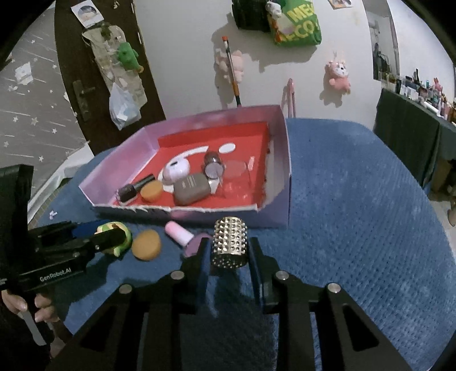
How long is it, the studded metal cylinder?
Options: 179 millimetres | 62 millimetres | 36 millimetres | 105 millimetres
36 millimetres

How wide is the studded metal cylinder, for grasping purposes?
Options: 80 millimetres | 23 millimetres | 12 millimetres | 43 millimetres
23 millimetres

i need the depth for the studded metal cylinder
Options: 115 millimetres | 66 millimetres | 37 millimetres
115 millimetres

